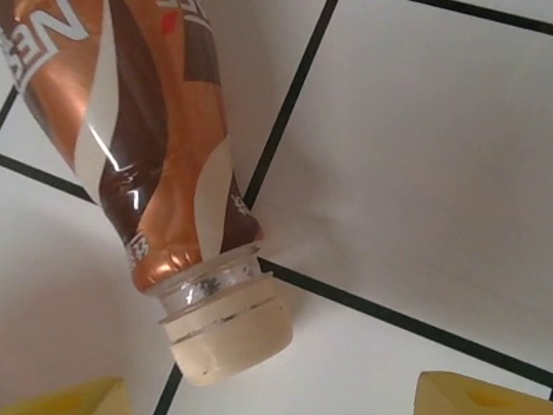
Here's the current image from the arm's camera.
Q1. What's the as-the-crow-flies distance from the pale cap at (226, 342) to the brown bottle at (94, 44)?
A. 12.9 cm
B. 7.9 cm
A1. B

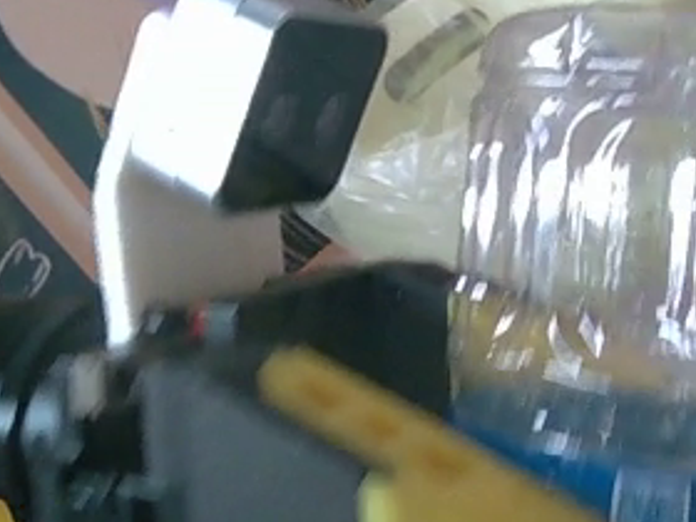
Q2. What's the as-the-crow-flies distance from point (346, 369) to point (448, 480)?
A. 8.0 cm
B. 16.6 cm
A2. A

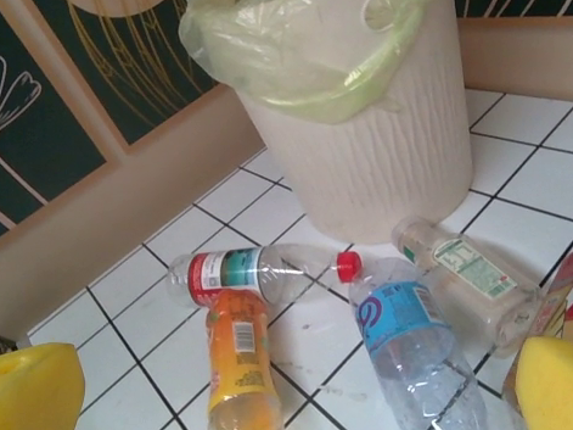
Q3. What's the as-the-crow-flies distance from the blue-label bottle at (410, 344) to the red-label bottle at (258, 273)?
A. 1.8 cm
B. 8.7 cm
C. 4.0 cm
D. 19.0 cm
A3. D

